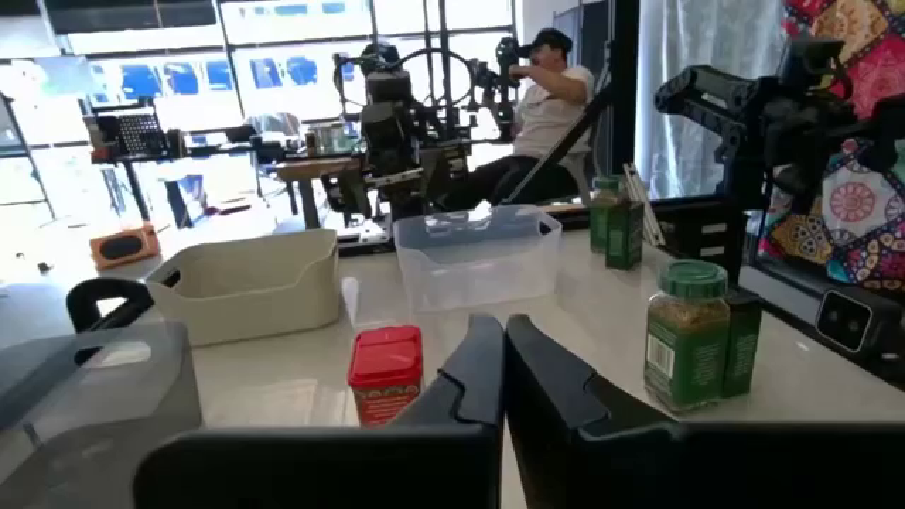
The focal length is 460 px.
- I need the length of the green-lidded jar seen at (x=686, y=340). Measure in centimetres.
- around 11.2 centimetres
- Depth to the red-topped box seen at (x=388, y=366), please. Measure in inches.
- around 12.3 inches
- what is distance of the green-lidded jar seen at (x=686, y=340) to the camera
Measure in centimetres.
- around 31.9 centimetres
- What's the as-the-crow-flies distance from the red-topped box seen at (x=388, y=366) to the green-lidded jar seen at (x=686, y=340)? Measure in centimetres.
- around 20.9 centimetres
